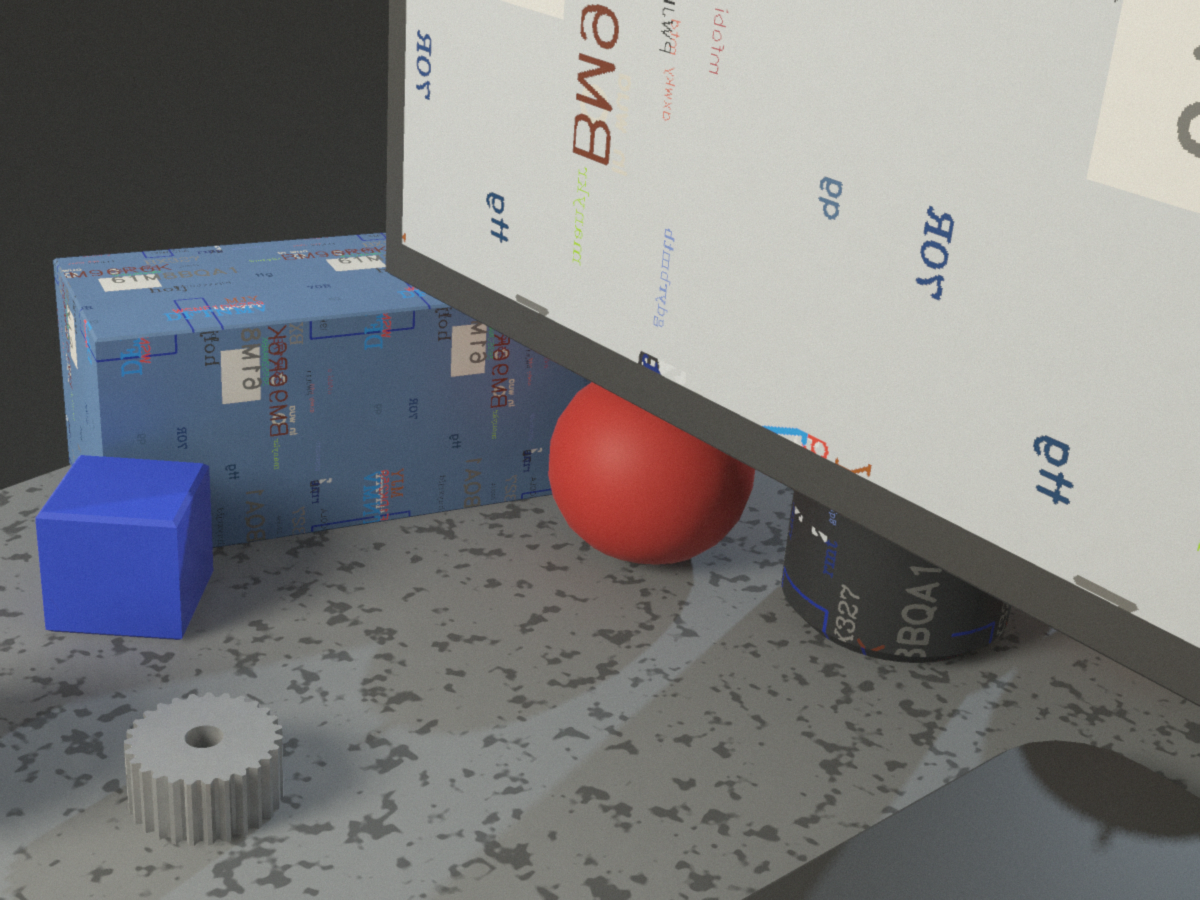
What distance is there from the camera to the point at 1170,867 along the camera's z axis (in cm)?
37.2

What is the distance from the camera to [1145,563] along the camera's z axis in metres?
0.290

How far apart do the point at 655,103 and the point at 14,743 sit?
0.728ft

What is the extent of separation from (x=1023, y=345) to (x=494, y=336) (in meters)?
0.234

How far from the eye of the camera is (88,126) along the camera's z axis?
150.20 inches

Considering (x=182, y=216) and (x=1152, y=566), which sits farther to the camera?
(x=182, y=216)

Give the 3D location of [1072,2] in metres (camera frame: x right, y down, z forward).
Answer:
(0.081, -0.077, 0.276)

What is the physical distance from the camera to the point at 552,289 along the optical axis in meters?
0.406

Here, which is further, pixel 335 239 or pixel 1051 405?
pixel 335 239

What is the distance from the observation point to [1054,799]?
393 mm

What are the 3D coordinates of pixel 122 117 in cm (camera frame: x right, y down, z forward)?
(-116.1, -80.9, 390.9)

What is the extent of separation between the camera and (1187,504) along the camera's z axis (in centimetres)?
28.1

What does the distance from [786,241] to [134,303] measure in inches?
8.77

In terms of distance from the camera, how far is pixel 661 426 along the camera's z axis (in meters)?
0.471

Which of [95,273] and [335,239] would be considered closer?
[95,273]

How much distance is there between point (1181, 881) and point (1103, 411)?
138 millimetres

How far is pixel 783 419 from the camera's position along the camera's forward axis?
1.159 feet
